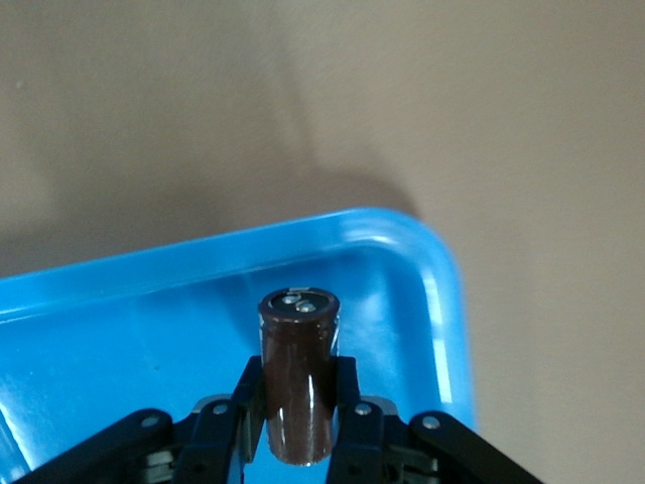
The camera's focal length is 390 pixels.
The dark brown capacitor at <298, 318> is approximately 25 mm in width.
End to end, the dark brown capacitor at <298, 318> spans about 64 mm.
